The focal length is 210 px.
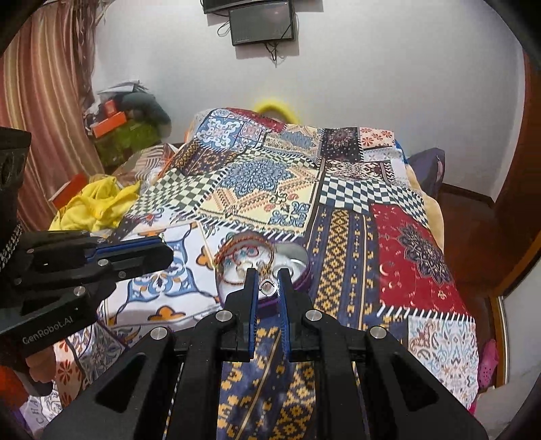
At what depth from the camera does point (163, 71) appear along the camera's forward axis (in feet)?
3.935

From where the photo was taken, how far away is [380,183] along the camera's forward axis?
37.1 cm

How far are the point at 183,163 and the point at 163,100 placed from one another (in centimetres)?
137.3

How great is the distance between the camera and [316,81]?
3.506ft

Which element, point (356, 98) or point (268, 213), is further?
point (356, 98)

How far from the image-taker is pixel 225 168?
0.395m

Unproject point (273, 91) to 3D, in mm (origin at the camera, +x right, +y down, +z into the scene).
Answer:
(68, -880, 1192)

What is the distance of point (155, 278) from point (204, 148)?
453 mm

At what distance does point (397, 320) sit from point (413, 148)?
1.487 metres

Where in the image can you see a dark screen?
(262, 23)

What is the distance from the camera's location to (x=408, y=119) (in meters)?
1.012

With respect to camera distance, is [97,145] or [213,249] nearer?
[213,249]

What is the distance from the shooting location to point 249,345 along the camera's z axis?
0.222ft

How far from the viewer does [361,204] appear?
1.029 ft

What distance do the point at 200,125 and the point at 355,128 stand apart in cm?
53.8

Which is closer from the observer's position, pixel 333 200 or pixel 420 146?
pixel 333 200

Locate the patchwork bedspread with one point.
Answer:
(338, 209)

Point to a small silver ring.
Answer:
(266, 286)

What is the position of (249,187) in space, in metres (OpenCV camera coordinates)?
(-0.024, -0.061, 0.347)

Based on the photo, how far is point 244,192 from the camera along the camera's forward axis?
0.340m
